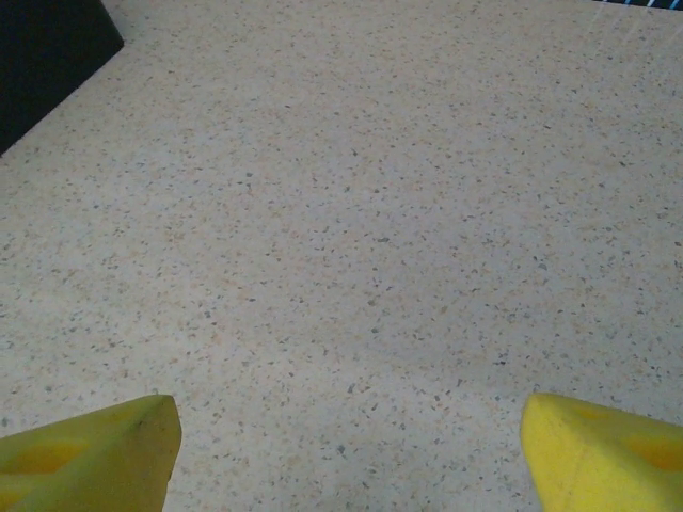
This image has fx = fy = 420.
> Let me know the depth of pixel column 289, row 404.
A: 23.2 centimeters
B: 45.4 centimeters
A
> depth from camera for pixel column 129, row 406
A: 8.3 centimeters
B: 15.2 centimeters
A
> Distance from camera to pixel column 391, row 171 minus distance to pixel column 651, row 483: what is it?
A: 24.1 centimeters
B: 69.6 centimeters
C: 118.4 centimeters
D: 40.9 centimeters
A
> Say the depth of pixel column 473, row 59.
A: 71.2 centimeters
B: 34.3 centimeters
B
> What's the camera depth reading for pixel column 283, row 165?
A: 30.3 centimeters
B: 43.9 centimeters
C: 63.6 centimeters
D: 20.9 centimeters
A
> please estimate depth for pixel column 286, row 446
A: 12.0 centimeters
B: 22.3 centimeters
B
